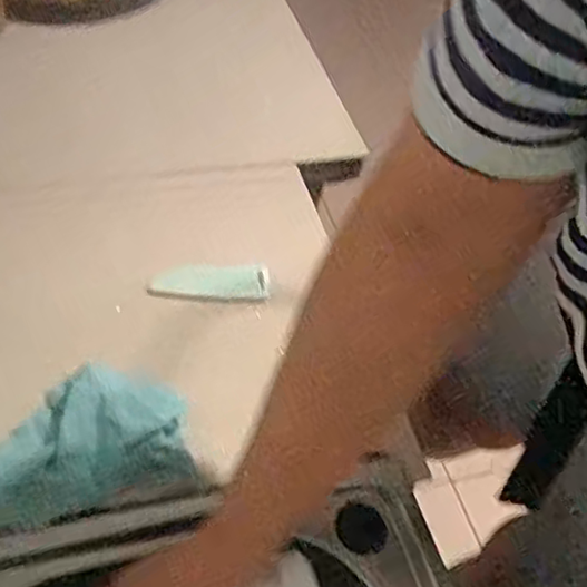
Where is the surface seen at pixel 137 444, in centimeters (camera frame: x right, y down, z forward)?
(-11.6, 11.2, 50.7)

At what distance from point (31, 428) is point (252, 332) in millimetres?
224

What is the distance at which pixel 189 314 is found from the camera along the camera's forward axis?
0.628 metres

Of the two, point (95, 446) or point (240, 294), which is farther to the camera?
point (240, 294)

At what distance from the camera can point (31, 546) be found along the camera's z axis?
0.475 meters

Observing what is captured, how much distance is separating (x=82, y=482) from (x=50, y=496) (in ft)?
0.081

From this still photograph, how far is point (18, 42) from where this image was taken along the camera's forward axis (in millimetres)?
828

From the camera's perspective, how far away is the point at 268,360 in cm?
68.0

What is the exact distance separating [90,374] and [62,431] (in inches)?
1.86

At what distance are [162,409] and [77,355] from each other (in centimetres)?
21.9

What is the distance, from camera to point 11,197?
25.81 inches

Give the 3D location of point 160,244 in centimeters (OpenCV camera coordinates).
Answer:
(-14.6, -5.3, 74.9)

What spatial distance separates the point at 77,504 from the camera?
49.5 centimetres

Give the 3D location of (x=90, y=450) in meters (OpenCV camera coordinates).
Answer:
(-0.151, 0.116, 0.503)

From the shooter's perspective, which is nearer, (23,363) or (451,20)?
(451,20)

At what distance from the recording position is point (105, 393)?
51.7 cm

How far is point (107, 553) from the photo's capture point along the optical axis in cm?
48.7

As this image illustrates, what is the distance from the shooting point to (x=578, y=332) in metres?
0.360

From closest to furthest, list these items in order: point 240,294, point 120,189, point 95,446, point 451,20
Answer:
point 451,20 → point 95,446 → point 240,294 → point 120,189

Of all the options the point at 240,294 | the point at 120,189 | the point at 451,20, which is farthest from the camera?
the point at 120,189

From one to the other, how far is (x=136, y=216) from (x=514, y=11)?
53.1 cm

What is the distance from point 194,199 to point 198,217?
0.022 meters
